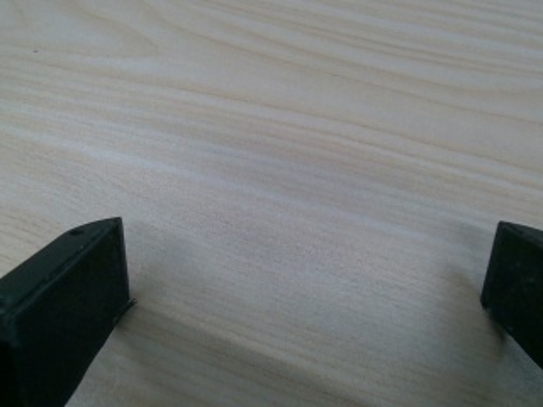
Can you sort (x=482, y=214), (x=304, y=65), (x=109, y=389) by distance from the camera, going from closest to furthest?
(x=109, y=389), (x=482, y=214), (x=304, y=65)

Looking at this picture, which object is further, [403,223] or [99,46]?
[99,46]

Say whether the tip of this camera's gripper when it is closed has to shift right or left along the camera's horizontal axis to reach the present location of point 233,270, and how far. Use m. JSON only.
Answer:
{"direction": "left", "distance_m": 0.018}

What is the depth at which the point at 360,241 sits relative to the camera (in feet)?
0.351

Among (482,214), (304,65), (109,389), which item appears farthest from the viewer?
(304,65)

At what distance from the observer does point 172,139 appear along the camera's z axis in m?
0.122

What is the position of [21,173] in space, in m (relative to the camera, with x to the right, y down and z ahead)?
(-0.080, -0.009, 0.116)

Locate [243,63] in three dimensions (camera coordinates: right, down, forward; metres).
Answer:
(-0.010, -0.052, 0.137)

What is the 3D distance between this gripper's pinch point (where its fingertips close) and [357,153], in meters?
0.031

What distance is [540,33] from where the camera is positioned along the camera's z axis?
0.146 metres

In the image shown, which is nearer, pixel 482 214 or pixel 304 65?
pixel 482 214

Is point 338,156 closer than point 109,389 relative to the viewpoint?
No

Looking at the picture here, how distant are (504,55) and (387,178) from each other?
0.076 metres

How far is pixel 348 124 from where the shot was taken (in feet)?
0.411

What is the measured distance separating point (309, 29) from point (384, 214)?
0.082 meters

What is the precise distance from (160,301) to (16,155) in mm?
71

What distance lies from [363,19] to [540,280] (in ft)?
0.392

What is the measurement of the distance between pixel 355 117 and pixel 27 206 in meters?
0.108

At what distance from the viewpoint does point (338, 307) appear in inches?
3.88

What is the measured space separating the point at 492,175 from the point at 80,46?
0.508 feet

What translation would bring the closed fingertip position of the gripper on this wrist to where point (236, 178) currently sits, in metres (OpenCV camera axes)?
(-0.018, -0.014, 0.003)

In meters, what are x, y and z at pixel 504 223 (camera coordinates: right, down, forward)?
(0.051, 0.004, 0.081)

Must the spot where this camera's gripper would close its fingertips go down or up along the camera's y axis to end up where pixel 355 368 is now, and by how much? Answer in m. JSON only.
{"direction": "down", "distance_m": 0.035}

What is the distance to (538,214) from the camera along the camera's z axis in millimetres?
111

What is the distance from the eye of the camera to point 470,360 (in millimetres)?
94

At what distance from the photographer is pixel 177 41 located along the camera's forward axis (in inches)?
5.60

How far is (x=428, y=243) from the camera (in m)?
0.107
